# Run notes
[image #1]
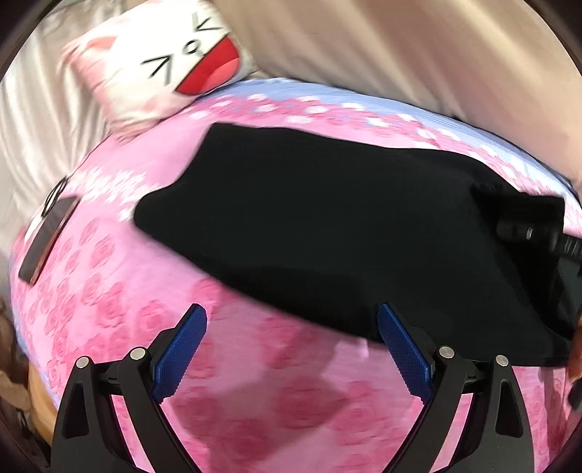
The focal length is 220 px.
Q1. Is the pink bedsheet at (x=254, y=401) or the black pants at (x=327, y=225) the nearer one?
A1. the pink bedsheet

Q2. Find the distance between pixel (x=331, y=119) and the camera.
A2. 302 mm

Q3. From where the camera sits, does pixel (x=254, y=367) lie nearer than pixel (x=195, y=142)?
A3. yes

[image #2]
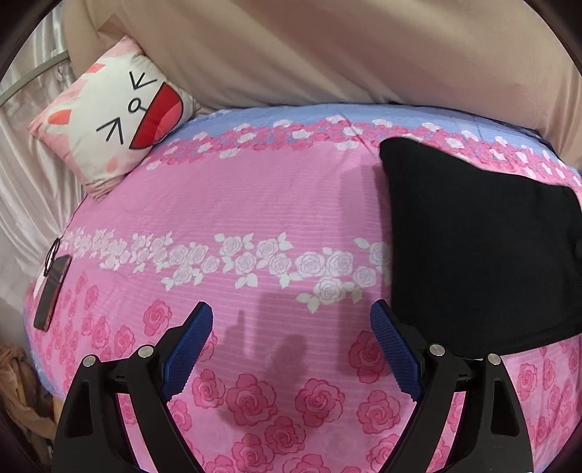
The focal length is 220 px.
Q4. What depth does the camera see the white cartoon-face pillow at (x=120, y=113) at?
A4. 317 mm

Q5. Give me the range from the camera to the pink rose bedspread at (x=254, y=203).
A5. 251 mm

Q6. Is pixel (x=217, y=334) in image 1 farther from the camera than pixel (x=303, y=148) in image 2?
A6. no

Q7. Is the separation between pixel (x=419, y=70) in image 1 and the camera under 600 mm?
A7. yes

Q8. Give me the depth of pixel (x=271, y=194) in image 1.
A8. 170 mm

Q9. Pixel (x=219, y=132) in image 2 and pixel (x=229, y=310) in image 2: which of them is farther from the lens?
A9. pixel (x=219, y=132) in image 2

